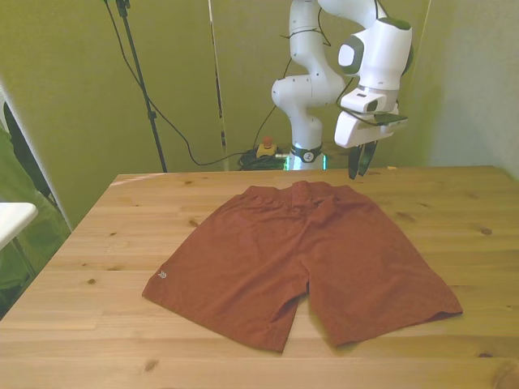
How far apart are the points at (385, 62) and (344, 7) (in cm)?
27.5
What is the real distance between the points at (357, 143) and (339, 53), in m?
0.22
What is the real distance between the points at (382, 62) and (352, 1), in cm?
26.6
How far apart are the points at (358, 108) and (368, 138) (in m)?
0.10
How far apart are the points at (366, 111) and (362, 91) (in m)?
0.06
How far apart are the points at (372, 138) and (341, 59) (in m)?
0.20
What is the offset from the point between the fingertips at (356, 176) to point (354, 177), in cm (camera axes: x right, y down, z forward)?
-1.0, 0.5, -2.0
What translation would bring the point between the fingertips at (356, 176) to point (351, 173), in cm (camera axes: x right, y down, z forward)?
-1.7, -0.5, -1.7
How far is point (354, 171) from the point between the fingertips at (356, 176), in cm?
3.3
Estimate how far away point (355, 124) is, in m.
0.66
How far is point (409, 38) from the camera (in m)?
0.62
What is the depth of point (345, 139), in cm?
68.2
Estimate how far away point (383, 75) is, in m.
0.65
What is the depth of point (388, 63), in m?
0.63
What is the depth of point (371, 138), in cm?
73.9
